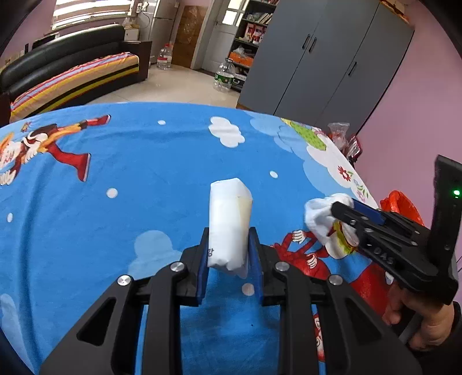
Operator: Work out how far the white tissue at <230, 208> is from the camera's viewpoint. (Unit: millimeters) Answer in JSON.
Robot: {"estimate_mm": 116}
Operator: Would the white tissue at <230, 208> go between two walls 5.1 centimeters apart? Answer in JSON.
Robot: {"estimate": true}
